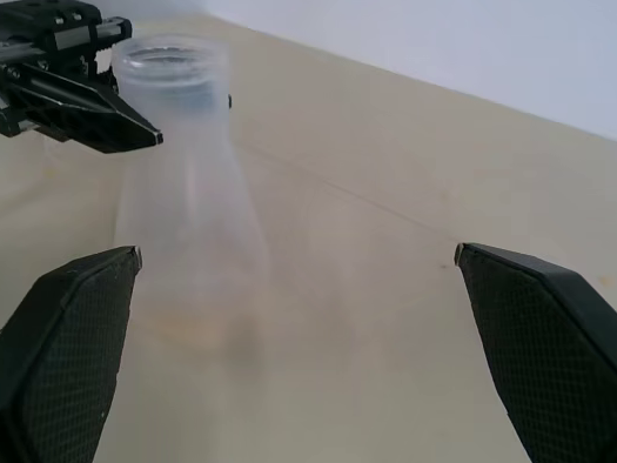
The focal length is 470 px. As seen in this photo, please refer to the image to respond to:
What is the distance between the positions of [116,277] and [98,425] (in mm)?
26

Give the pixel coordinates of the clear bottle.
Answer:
[188, 217]

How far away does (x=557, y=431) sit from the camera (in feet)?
0.230

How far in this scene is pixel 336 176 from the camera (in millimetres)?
399

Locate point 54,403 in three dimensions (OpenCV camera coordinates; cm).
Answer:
(-3.5, 2.4, 6.1)

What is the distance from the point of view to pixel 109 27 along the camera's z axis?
0.223 m

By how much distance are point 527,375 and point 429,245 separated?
0.271m

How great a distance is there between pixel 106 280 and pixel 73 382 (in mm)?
21

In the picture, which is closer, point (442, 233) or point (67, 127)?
point (67, 127)

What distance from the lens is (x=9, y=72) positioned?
0.188 metres

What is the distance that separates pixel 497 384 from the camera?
0.285 feet

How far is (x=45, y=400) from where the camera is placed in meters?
0.059

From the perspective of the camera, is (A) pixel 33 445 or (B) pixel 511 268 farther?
(B) pixel 511 268

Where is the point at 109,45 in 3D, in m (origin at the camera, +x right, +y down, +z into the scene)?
(-0.099, -0.094, 0.226)

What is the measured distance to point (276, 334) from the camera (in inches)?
9.88

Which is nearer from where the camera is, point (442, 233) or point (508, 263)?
point (508, 263)

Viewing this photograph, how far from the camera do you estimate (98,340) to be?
75mm

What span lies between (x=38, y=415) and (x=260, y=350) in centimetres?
18.8
